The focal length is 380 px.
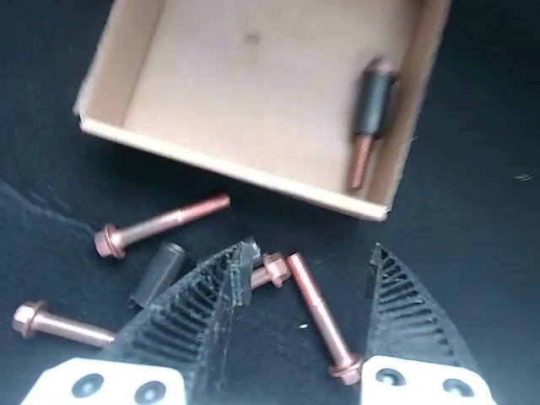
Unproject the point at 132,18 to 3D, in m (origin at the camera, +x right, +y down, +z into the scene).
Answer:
(-0.069, -0.090, 0.195)

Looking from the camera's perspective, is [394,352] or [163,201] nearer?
[394,352]

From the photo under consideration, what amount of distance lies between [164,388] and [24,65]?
0.224 m

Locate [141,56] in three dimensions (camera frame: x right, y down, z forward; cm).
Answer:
(-7.0, -7.8, 21.5)

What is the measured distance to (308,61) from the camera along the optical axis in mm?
228

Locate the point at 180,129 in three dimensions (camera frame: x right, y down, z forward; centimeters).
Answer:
(-5.1, -3.9, 22.4)

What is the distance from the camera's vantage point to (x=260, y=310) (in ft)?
0.741

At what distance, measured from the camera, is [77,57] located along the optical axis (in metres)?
0.225

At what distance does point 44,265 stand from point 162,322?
165 mm

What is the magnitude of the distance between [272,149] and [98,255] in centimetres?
11.8

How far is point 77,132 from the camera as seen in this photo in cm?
22.4

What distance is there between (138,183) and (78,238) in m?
0.047

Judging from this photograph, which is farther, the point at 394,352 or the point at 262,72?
the point at 262,72

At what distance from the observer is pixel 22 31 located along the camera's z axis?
0.734 feet

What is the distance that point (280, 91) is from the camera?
0.744 ft

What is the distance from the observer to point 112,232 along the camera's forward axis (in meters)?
0.213

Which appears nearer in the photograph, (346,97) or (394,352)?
(394,352)

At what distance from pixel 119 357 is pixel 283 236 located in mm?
151

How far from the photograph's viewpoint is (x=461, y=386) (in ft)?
0.239

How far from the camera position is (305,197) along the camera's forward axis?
0.189m
